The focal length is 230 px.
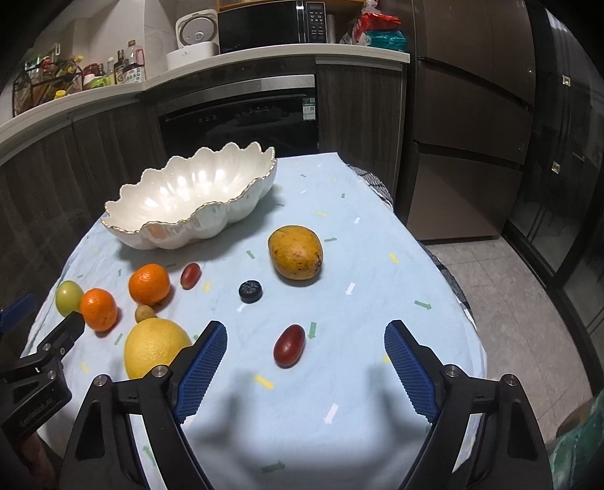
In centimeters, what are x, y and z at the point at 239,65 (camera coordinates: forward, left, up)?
(55.1, 21.8, 64.4)

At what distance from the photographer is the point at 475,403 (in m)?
0.05

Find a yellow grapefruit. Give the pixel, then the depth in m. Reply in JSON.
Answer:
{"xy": [155, 349], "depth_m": 0.115}

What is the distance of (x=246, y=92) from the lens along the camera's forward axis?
2.048 ft

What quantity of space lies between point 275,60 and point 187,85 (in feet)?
1.03

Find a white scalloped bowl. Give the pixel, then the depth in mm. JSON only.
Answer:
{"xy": [189, 196], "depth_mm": 379}

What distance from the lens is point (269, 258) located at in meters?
0.25

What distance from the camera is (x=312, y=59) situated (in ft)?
1.84

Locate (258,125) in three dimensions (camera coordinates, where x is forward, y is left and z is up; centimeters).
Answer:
(71.3, 16.6, 47.1)

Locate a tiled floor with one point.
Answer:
[521,302]

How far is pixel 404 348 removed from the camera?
0.280ft

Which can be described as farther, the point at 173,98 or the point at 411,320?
the point at 173,98

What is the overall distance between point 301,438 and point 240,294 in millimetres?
130

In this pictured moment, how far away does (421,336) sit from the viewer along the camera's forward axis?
0.16 m

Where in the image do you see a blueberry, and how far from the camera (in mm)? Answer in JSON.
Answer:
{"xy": [250, 291], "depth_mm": 199}

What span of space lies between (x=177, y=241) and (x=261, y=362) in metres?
0.16

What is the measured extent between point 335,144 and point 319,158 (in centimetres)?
39.1

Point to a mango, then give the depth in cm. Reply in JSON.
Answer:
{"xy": [295, 251], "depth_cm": 20.0}

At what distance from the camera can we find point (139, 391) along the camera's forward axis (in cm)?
5.4

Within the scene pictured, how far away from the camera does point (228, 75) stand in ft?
1.87

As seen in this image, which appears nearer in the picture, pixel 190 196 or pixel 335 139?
pixel 190 196

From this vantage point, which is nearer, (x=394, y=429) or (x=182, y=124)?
(x=394, y=429)
